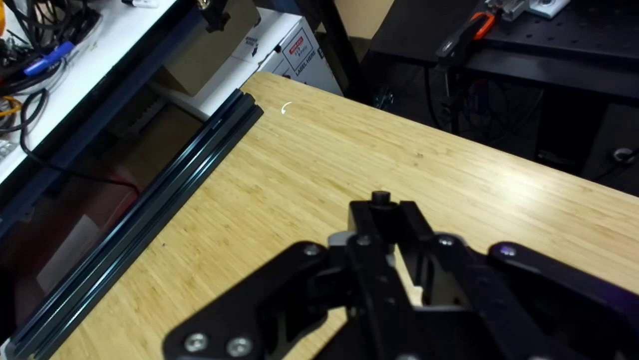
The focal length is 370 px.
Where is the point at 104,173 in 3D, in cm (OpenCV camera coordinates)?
(-58.5, -2.3, 99.8)

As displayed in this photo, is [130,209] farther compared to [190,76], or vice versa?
[190,76]

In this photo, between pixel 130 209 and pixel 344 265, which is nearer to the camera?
pixel 344 265

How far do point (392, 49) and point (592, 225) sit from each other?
0.362 m

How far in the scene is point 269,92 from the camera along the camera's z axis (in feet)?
2.109

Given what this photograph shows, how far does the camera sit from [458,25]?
543 millimetres

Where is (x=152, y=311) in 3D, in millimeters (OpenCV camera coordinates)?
(-229, 176, 500)

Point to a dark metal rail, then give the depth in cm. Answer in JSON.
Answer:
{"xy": [150, 215], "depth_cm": 56.6}

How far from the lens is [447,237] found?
130 millimetres

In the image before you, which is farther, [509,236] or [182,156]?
[182,156]

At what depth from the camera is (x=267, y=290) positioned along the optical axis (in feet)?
0.328

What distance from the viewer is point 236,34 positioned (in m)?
0.865

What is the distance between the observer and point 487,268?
0.105 meters

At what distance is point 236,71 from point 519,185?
0.654 metres

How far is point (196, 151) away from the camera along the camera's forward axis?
58.5cm

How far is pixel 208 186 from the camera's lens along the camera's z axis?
58.3cm

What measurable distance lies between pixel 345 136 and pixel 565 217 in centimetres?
28.5

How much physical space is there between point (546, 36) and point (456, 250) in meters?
0.468
